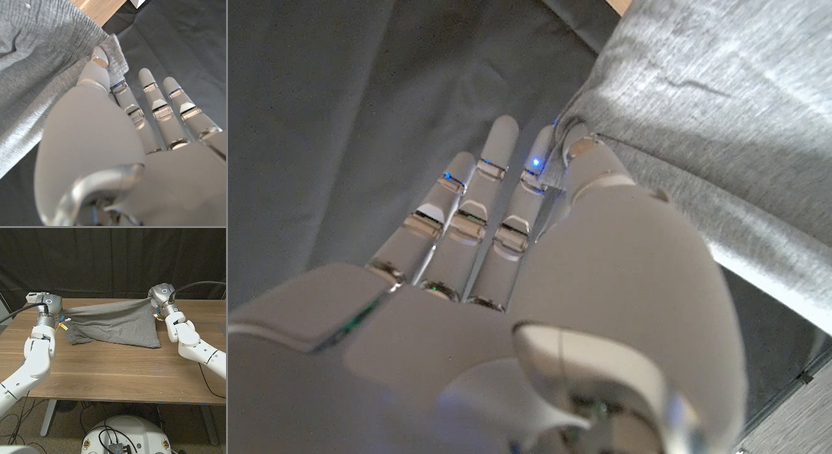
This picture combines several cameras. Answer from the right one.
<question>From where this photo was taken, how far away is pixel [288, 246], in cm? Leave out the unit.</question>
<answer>37</answer>
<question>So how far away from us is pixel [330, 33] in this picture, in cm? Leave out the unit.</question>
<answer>31</answer>
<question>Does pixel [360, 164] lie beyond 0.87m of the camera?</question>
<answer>Nope</answer>
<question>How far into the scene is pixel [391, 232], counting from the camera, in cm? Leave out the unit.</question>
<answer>40</answer>
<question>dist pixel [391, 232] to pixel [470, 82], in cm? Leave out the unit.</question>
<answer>22</answer>
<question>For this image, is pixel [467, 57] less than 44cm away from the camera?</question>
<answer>Yep</answer>
